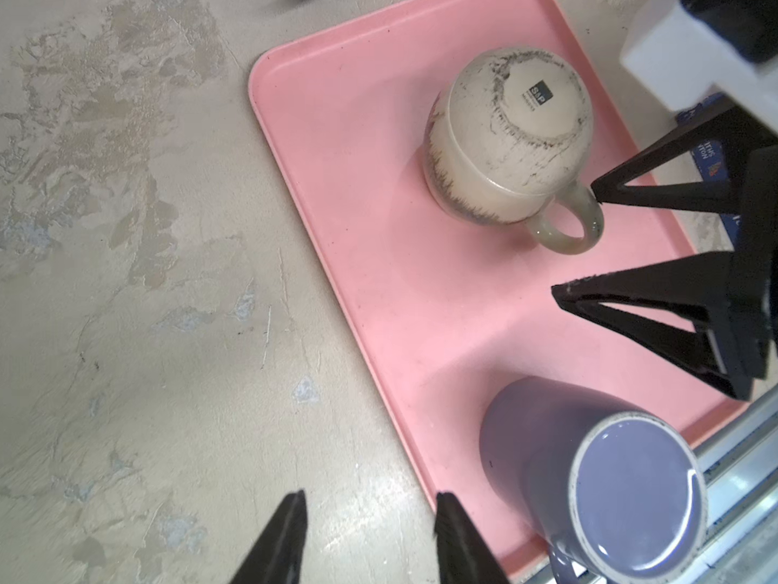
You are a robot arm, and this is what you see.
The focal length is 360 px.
Which lateral direction increases the gripper's distance from the pink plastic tray at (458, 321)?
Answer: left
Considering the location of the mug at (509, 131), what displacement along the camera's left/right, up/down and forward/back would the pink plastic tray at (458, 321) need to reach it? Answer in cm.
Answer: right 1.0 cm, up 10.4 cm, back 7.1 cm
